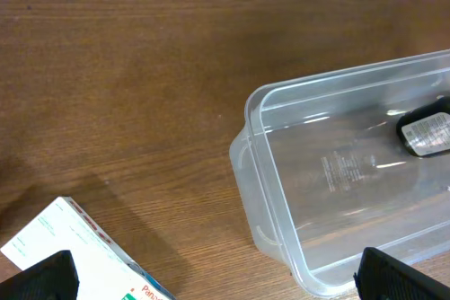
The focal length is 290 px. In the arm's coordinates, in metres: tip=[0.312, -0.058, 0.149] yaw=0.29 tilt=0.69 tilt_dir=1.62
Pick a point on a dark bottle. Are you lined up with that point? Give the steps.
Dark bottle: pixel (449, 125)
Going straight down, the gripper lands at: (182, 240)
Offset right in the picture ≈ 0.224 m
Offset up in the picture ≈ 0.100 m
Picture right, in the arm's axes = (cos(yaw), sin(yaw)) = (cos(0.29), sin(0.29)) = (0.958, 0.286)
Picture up, in the arm's axes = (-sin(yaw), cos(yaw)) = (-0.286, 0.958)
Move = offset right × picture right + offset up × picture up = 0.224 × (0.958, 0.286) + 0.100 × (-0.286, 0.958) = (0.186, 0.160) m
Target = tip + move = (0.312, -0.058) + (0.186, 0.160) = (0.498, 0.102) m
Distance to move = √(0.186² + 0.160²) = 0.245 m
Lined up (within 0.02 m)? 0.245 ≥ 0.02, so no
